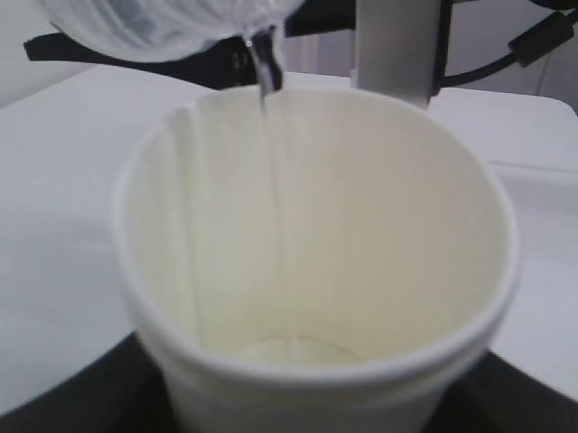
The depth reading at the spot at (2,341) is 214 mm.
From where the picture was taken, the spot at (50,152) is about 381 mm away.
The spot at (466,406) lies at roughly 67 mm from the camera.
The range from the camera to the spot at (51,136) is 408 mm.
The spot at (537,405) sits 66 mm from the camera.
